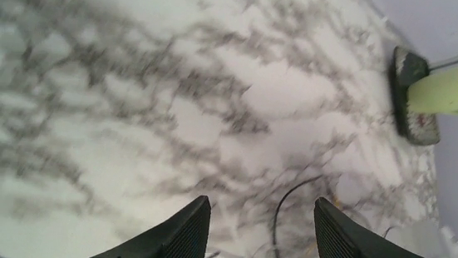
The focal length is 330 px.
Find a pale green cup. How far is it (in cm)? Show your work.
Position in the image: (445, 92)
Endpoints: (440, 72), (440, 112)
Size in the image = 112 - 72 = 40 px
True size ≈ 7.7 cm
Distance from the camera = focal length · true size / size in the image = 330 · 7.7 / 40 = 63.5 cm
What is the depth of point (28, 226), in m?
0.202
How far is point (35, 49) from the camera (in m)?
0.216
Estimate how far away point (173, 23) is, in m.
0.296
